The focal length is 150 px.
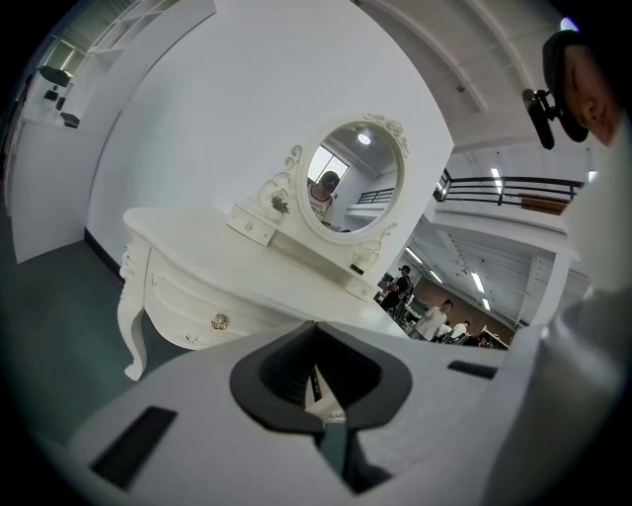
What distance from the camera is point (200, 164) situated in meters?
0.482

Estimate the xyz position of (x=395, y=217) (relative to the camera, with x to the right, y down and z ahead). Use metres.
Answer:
(0.414, -0.168, 0.708)

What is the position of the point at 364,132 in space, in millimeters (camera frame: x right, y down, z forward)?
(236, -565, 586)

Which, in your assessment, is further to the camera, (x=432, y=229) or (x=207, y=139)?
(x=432, y=229)

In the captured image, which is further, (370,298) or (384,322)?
(370,298)

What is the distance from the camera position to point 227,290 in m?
0.232

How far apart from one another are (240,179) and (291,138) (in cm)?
26.8

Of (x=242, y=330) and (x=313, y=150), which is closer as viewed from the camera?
(x=242, y=330)

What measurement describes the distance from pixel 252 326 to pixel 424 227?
394.8 centimetres

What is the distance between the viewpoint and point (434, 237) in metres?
3.131

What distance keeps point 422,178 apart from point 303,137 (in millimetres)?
681

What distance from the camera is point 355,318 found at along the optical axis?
1.442ft

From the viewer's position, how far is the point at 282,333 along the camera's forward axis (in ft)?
0.292

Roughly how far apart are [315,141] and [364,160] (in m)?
0.256

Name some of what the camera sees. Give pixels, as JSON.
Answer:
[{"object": "oval mirror", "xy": [351, 179]}]

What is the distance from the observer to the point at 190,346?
251 mm

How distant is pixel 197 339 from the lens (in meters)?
0.252

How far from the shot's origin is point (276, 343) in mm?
75
